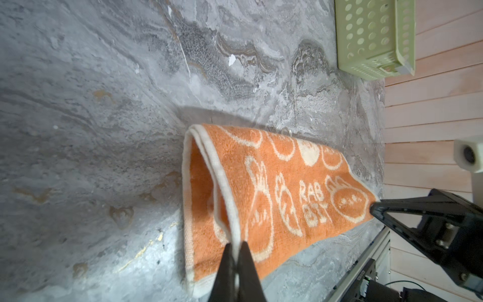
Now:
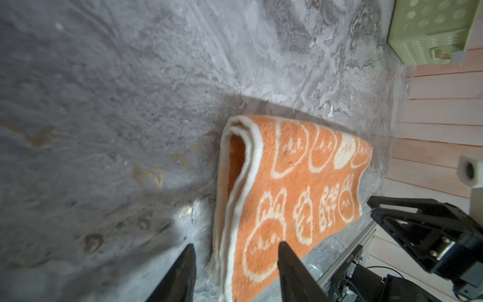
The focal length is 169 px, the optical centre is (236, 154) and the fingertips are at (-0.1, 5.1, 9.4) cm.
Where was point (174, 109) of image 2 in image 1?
[138, 161]
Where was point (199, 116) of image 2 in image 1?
[160, 162]
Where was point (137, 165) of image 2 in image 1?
[112, 206]
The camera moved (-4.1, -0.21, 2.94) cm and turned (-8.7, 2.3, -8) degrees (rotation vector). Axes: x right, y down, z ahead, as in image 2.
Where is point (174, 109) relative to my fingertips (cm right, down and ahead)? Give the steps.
Same point in image 1: (138, 161)
Lens distortion: small
Without the rotation = (138, 161) rotated by (8.7, -2.3, 8) degrees = (129, 120)
Disparity in x = 129 - 174 = -45 px
Pixels from centre = 129 - 236 = -107 px
Depth = (focal length * move right - pixels from centre * move ahead) / disparity = (169 * (-4.1) - (-107) * 2.94) / (-45) = (-692.9 - (-314.58)) / (-45) = -378.32 / (-45) = 8.4 cm
Right of the camera = (x - centre x) * depth / focal length = (174 - 236) * 8.4 / 169 = -3.1 cm
Down from the camera = (y - centre y) * depth / focal length = (109 - 154) * 8.4 / 169 = -2.2 cm
Offset = (right, down, depth) - fingertips = (-3.1, -2.2, 8.4) - (-0.1, 5.1, 9.4) = (-3.0, -7.3, -1.0) cm
Between the fingers? no
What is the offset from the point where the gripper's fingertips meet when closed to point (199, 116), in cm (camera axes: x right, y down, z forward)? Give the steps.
Same point in image 1: (160, 162)
Lens distortion: small
Without the rotation = (160, 162) rotated by (8.7, -2.3, 8) degrees = (152, 125)
Disparity in x = 152 - 199 = -47 px
Pixels from centre = 152 - 236 = -84 px
Depth = (focal length * move right - pixels from centre * move ahead) / disparity = (169 * (-4.1) - (-84) * 2.94) / (-47) = (-692.9 - (-246.96)) / (-47) = -445.94 / (-47) = 9.5 cm
Right of the camera = (x - centre x) * depth / focal length = (199 - 236) * 9.5 / 169 = -2.1 cm
Down from the camera = (y - centre y) * depth / focal length = (116 - 154) * 9.5 / 169 = -2.1 cm
Offset = (right, down, depth) - fingertips = (-2.1, -2.1, 9.5) - (-0.1, 5.1, 9.4) = (-2.0, -7.2, 0.1) cm
Between the fingers? no
